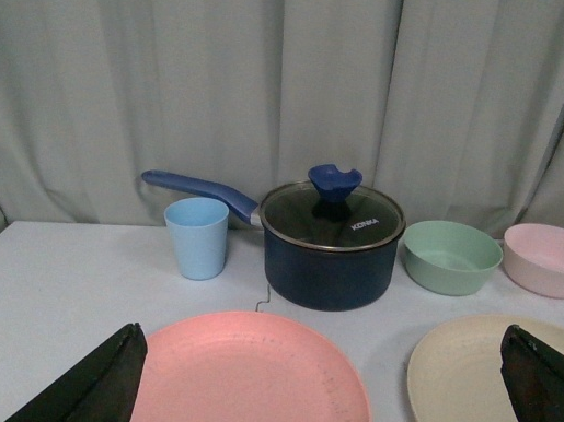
- distance camera to the surface at x=308, y=409: 37.2 cm
- lens-to-surface at x=244, y=313 distance: 45.1 cm
- true distance the surface at x=192, y=50 to the surface at x=340, y=7: 16.9 cm
